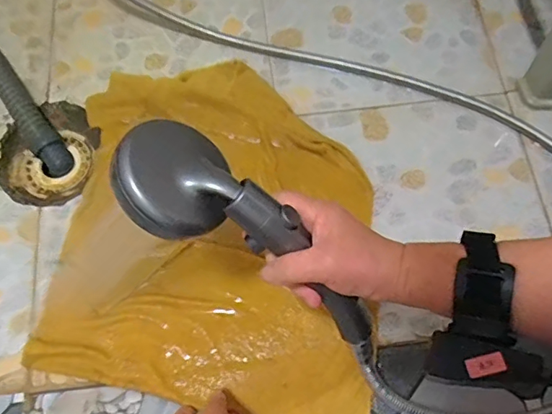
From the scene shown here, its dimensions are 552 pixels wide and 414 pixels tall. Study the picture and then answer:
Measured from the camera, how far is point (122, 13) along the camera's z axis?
0.721 metres

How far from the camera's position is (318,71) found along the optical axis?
26.83 inches

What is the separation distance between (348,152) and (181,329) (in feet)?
0.941

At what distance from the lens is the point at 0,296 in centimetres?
58.6

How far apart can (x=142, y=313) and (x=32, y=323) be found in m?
0.121

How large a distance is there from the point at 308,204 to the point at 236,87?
1.116ft

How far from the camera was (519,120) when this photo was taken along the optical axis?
641mm

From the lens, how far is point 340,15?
2.333ft

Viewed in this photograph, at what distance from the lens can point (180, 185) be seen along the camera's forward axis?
0.350 m

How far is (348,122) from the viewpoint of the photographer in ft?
2.135

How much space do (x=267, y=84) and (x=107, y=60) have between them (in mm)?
222

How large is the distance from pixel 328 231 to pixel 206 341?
0.262 m

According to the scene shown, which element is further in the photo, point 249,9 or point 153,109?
point 249,9

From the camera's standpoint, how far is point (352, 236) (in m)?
0.360

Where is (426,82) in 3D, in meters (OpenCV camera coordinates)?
(0.197, -0.163, 0.669)

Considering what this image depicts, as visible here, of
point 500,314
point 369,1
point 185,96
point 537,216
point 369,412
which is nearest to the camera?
point 500,314

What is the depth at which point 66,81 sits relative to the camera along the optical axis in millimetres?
687

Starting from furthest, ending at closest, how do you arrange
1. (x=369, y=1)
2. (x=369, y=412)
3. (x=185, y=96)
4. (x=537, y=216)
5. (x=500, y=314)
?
(x=369, y=1), (x=185, y=96), (x=537, y=216), (x=369, y=412), (x=500, y=314)

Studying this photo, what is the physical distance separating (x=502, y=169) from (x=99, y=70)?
1.764 ft

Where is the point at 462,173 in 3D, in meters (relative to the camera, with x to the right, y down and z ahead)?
(0.227, -0.041, 0.622)

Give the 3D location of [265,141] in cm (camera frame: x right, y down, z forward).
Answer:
(-1.3, -8.3, 63.8)

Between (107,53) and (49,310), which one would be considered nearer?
(49,310)

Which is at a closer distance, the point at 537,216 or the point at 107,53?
the point at 537,216
